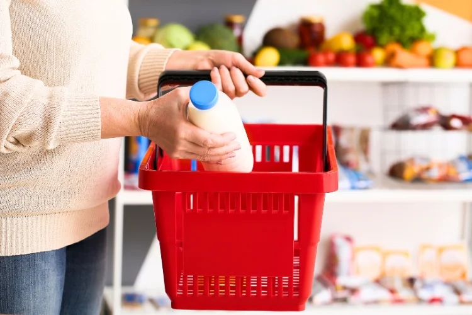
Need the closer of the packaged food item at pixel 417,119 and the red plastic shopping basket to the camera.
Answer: The red plastic shopping basket
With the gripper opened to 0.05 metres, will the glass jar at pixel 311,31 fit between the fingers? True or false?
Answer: False
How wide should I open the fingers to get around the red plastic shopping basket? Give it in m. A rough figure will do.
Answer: Roughly 0.3 metres
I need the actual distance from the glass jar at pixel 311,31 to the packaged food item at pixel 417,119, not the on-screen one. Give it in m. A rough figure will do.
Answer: Roughly 0.4 metres
